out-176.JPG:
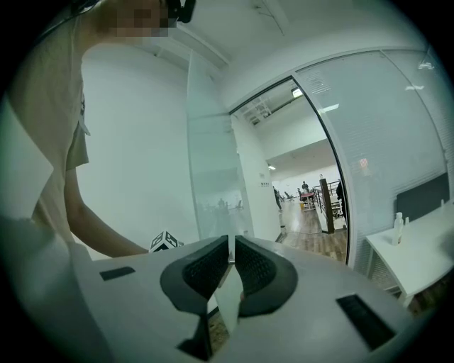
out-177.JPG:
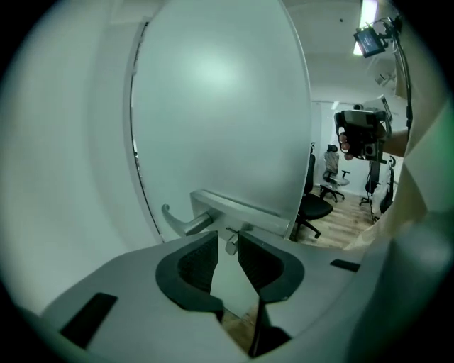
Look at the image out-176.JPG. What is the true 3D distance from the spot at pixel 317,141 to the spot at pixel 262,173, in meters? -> 1.50 m
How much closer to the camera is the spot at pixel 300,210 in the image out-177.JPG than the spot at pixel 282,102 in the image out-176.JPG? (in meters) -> 1.23 m
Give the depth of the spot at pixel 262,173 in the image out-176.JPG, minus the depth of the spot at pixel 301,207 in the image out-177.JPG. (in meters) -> 1.37 m
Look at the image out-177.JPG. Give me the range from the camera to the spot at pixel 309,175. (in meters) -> 1.20 m
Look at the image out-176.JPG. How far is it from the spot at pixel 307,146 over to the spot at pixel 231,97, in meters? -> 2.05 m
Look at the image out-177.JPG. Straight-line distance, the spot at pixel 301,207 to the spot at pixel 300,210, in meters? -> 0.04 m
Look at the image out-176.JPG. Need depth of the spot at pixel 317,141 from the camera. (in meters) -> 1.92 m
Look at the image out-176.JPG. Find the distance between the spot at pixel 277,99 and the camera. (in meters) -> 2.14 m
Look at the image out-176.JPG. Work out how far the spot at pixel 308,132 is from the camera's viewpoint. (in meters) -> 2.03 m
